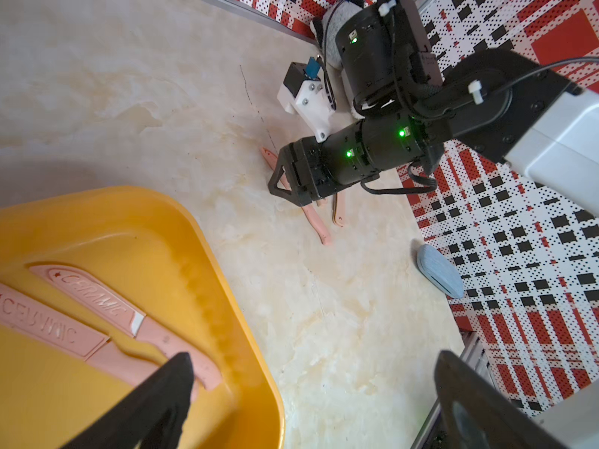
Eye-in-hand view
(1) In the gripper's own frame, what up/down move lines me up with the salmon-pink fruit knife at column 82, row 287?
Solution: Down by 4.8 cm
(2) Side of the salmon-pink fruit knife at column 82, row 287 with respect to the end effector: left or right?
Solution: Left
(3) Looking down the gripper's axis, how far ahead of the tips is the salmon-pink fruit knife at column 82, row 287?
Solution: 9.7 cm
